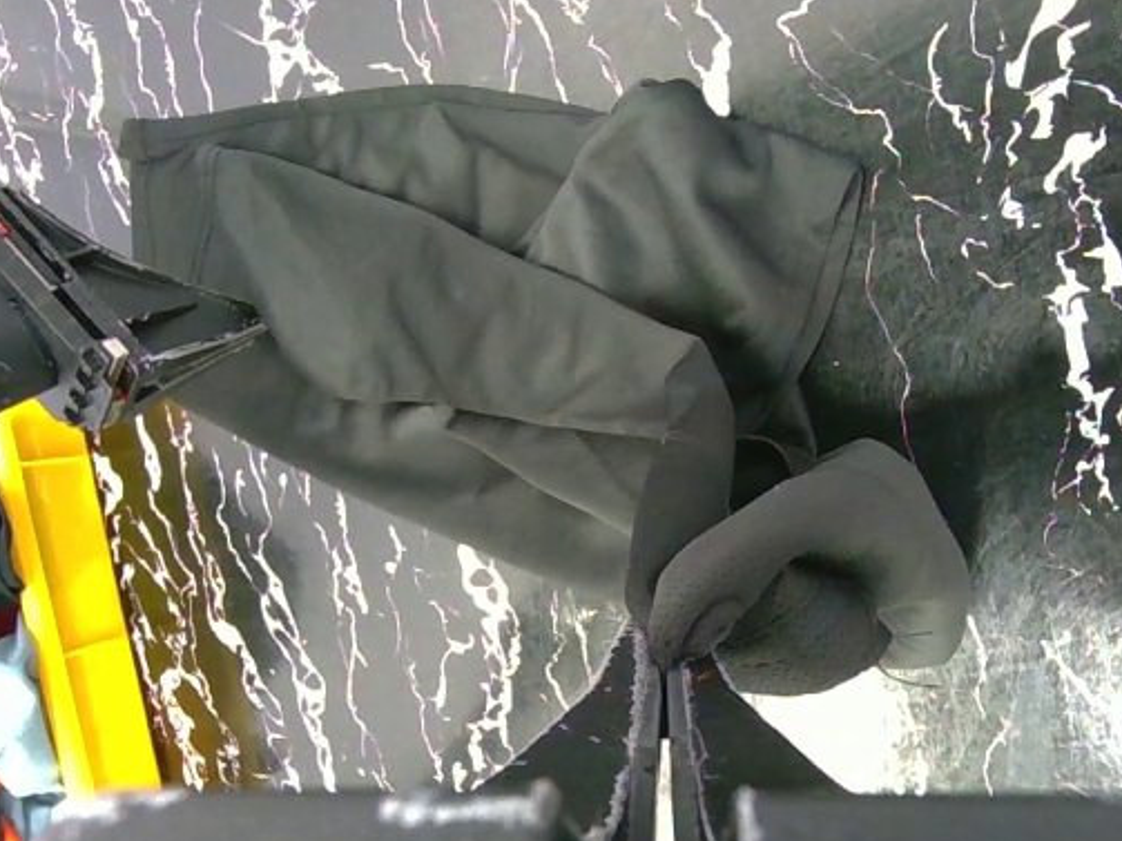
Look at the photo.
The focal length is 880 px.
[request] Exceeds 38 cm in width: the cloth @ (543, 308)?
[reply] No
[request] hey which is further back, the cloth @ (543, 308) or the yellow bin
[reply] I think the yellow bin.
[request] Using depth, how far is the cloth @ (543, 308) from the yellow bin @ (43, 471), in cm?
[reply] About 39.4 cm apart.
